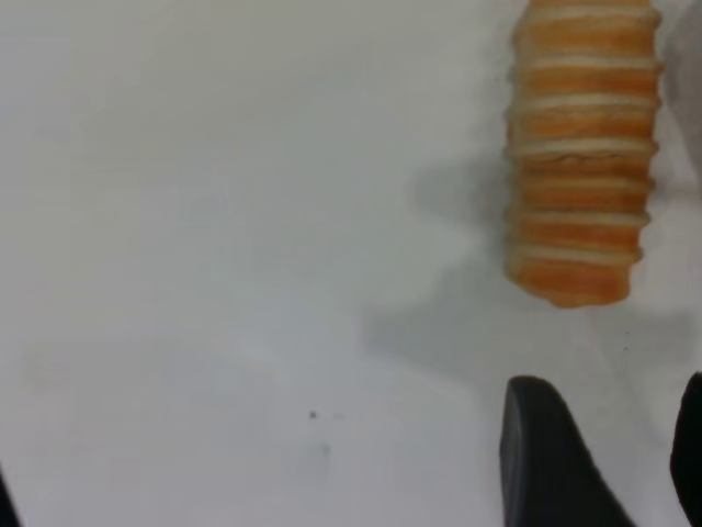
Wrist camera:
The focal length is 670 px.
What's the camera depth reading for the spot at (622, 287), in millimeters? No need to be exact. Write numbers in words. three hundred two millimetres
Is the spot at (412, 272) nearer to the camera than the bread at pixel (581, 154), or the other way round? the bread at pixel (581, 154)
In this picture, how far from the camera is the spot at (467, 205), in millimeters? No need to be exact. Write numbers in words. three hundred fifty-one millimetres
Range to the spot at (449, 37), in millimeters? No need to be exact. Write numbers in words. three hundred fifty millimetres
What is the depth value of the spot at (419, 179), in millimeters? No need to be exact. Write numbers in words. three hundred fifty-six millimetres
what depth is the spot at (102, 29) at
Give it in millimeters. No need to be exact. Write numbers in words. four hundred three millimetres
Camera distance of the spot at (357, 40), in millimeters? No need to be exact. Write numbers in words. three hundred sixty-three millimetres
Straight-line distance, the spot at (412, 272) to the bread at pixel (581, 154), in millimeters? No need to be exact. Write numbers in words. one hundred nine millimetres
